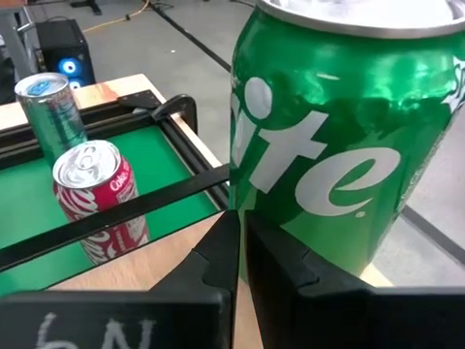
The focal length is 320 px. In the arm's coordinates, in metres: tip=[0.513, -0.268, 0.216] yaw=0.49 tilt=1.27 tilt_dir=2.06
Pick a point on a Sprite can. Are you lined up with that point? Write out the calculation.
Sprite can: pixel (334, 194)
Where the gripper would land if lowered straight down: (248, 225)
Gap right in the image ≈ 0.023 m
Gap up in the image ≈ -0.009 m, after correcting for the viewing angle (in raw pixels, the point is above the landing spot)
Image right, in the arm's axes = (cos(yaw), sin(yaw)) = (cos(0.49), sin(0.49)) = (0.882, 0.471)
Image up, in the arm's axes = (-sin(yaw), cos(yaw)) = (-0.471, 0.882)
Move = gap right × image right + gap up × image up = 0.023 × (0.882, 0.471) + (-0.009) × (-0.471, 0.882) = (0.025, 0.003) m
Goal = tip + move = (0.513, -0.268) + (0.025, 0.003) = (0.538, -0.265) m
Distance to move = √(0.025² + 0.003²) = 0.025 m
Lined up (within 0.02 m)? 0.025 ≥ 0.02, so no
